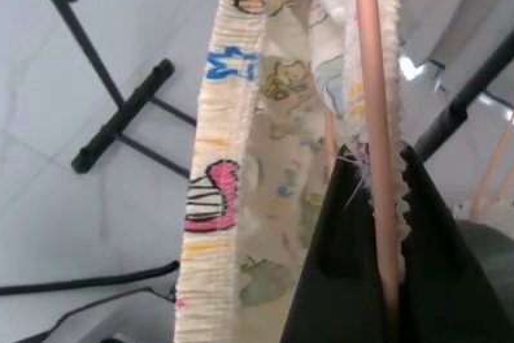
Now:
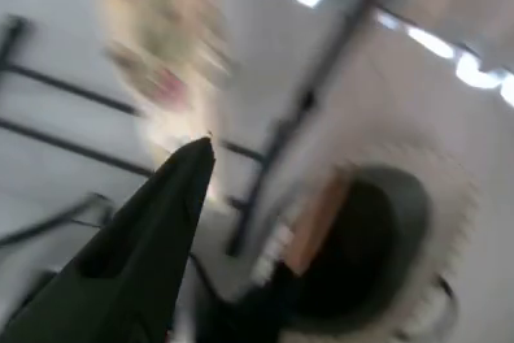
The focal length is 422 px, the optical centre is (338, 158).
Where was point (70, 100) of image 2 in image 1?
[195, 134]
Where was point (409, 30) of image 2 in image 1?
[507, 113]
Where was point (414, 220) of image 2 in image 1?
[511, 293]
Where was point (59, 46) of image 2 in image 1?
[195, 88]
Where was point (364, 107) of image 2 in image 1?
[458, 179]
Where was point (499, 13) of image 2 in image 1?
out of view
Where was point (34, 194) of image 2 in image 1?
[147, 211]
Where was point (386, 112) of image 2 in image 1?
[480, 187]
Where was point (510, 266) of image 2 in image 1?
out of view
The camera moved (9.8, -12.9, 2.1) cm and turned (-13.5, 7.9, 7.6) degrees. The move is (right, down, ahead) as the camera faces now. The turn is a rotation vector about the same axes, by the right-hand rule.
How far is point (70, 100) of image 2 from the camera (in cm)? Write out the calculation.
Match in image 1: (195, 134)
Lens distortion: small
With the camera's turn undone = (195, 134) rotated by (13.5, -7.9, -7.6) degrees = (110, 52)
Shift in y = 52 - 100 = -48 px
Pixels from centre = 52 - 158 = -106 px
Depth = (focal length · move down - pixels from centre · move ahead) / shift = (422 · (-12.9) - (-106) · 2.1) / (-48) = (-5443.8 - (-222.6)) / (-48) = -5221.2 / (-48) = 108.8 cm
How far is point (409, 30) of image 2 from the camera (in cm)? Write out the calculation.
Match in image 1: (507, 113)
Lens distortion: small
With the camera's turn undone = (507, 113) rotated by (13.5, -7.9, -7.6) degrees = (436, -7)
Shift in y = -7 - 30 = -37 px
Pixels from centre = -7 - 158 = -165 px
Depth = (focal length · move down - pixels from centre · move ahead) / shift = (422 · (-12.9) - (-165) · 2.1) / (-37) = (-5443.8 - (-346.5)) / (-37) = -5097.3 / (-37) = 137.8 cm
